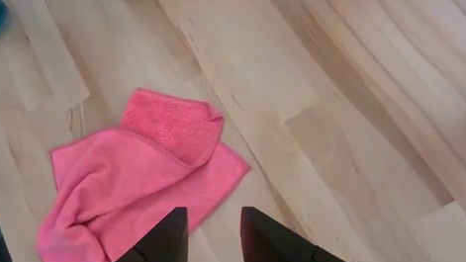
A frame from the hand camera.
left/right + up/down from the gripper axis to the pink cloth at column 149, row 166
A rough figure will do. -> 6 centimeters to the left; 7 centimeters down.
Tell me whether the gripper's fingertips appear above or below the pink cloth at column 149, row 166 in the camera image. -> Below.
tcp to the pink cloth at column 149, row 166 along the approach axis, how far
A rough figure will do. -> 24 centimeters.
